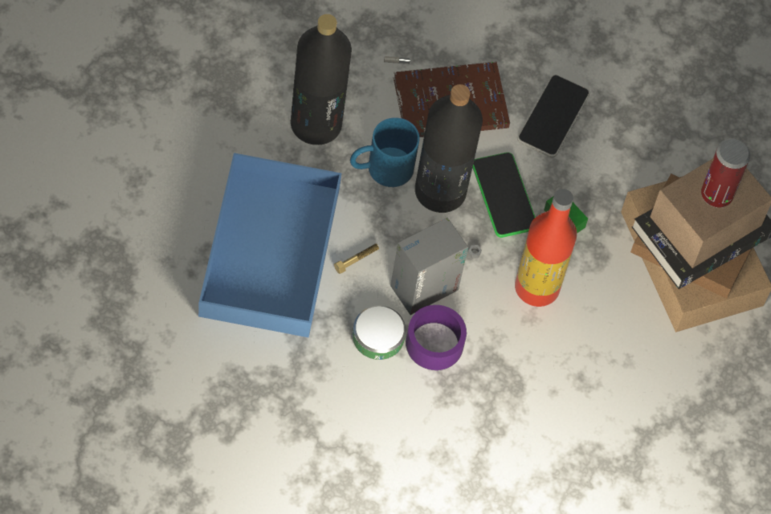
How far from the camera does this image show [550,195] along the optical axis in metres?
4.214

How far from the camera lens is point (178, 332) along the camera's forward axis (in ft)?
13.250

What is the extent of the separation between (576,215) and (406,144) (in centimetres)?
30.8

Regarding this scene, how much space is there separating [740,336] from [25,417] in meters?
1.170

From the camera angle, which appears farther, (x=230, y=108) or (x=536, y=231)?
(x=230, y=108)

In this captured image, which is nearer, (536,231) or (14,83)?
(536,231)

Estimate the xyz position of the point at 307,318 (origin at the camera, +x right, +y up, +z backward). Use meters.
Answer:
(-0.127, -0.100, -4.066)

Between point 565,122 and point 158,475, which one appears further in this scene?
point 565,122

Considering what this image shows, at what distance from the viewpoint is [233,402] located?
3.989 metres

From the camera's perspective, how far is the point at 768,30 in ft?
14.457

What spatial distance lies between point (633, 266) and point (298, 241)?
21.95 inches

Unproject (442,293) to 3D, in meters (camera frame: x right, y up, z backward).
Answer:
(0.092, -0.060, -4.085)

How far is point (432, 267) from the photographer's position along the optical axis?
396.6cm

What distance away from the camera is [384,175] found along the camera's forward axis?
13.670ft

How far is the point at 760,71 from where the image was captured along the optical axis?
4.364 meters

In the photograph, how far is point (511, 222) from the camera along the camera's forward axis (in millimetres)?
4174

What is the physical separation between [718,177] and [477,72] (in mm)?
573
